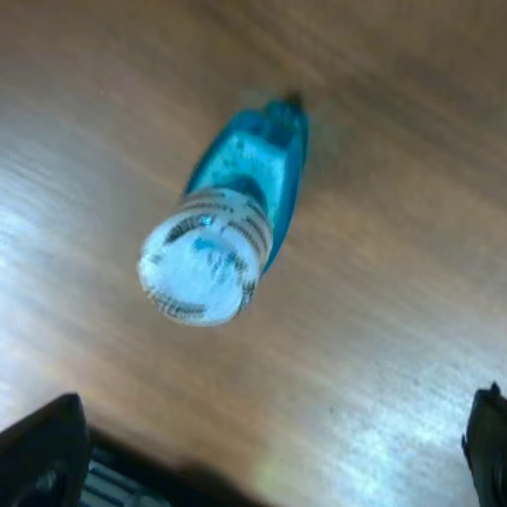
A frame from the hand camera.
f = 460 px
The lateral correction needed for the bottle @ (210, 248) is to the left.
The photo places the bottle @ (210, 248) at a depth of 0.115 m.
